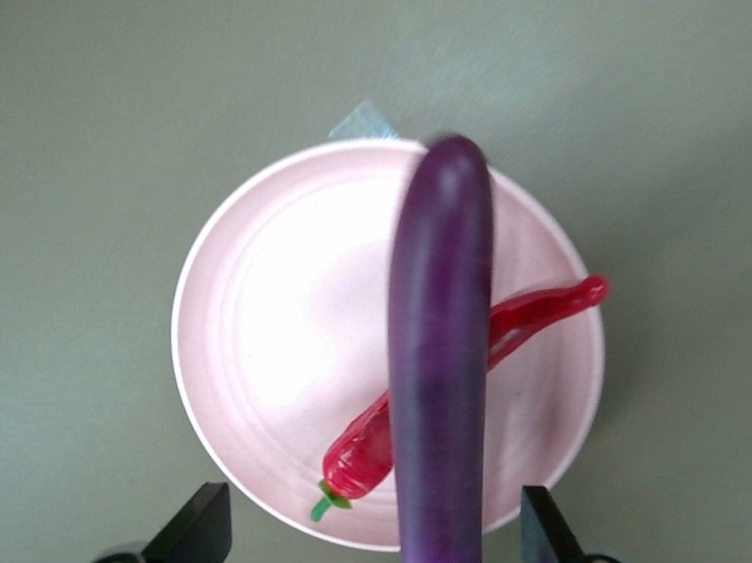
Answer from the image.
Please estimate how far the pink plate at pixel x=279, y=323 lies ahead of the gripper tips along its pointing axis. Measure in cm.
approx. 8.0cm
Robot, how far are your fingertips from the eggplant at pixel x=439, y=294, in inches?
approx. 2.9in
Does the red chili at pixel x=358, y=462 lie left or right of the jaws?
left
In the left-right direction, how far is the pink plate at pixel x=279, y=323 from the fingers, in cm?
left 5.3cm
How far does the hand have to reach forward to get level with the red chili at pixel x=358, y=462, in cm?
approx. 6.3cm
